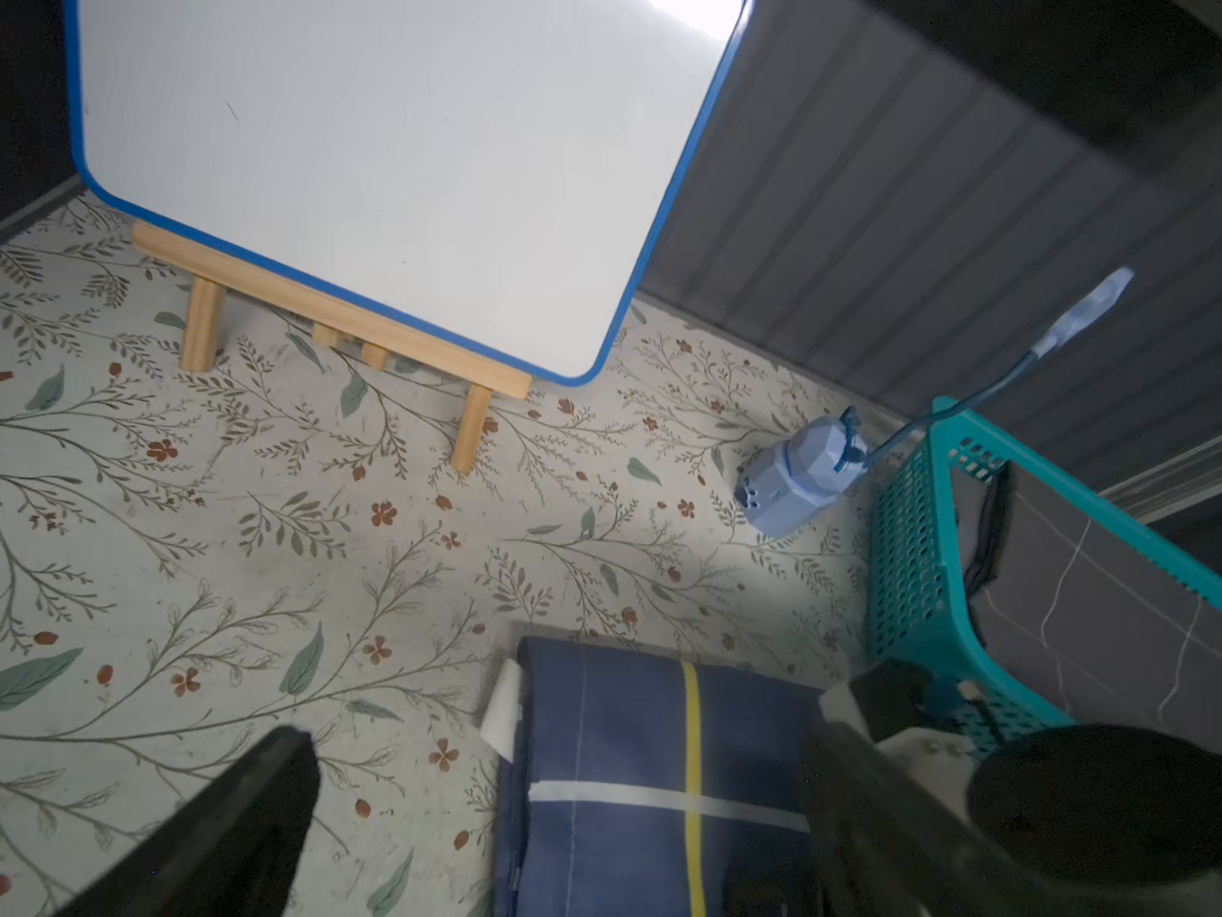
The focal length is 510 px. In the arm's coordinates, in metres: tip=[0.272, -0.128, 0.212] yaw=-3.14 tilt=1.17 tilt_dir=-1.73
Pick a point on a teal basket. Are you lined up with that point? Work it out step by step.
Teal basket: pixel (922, 632)
Going straight down, the gripper lands at: (403, 833)
Error right in the image ≈ 0.312 m
Error up in the image ≈ 0.107 m
Image right, in the arm's axes = (cos(yaw), sin(yaw)) = (cos(-3.14), sin(-3.14)) = (-1.000, -0.002)
Image up, in the arm's axes = (-sin(yaw), cos(yaw)) = (0.002, -1.000)
Move = error right × image right + error up × image up = 0.312 × (-1.000, -0.002) + 0.107 × (0.002, -1.000) = (-0.312, -0.108) m
Goal = tip + move = (0.272, -0.128) + (-0.312, -0.108) = (-0.040, -0.236) m
Distance to move = √((-0.312)² + (-0.108)²) = 0.330 m
Lined up (within 0.02 m)? 0.330 ≥ 0.02, so no
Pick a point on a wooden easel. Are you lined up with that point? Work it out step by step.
Wooden easel: pixel (220, 275)
Going straight down, the gripper lands at: (403, 833)
Error right in the image ≈ -0.152 m
Error up in the image ≈ 0.229 m
Image right, in the arm's axes = (cos(yaw), sin(yaw)) = (cos(-3.14), sin(-3.14)) = (-1.000, -0.002)
Image up, in the arm's axes = (-sin(yaw), cos(yaw)) = (0.002, -1.000)
Move = error right × image right + error up × image up = -0.152 × (-1.000, -0.002) + 0.229 × (0.002, -1.000) = (0.152, -0.229) m
Goal = tip + move = (0.272, -0.128) + (0.152, -0.229) = (0.424, -0.357) m
Distance to move = √(0.152² + (-0.229)²) = 0.275 m
Lined up (within 0.02 m)? 0.275 ≥ 0.02, so no
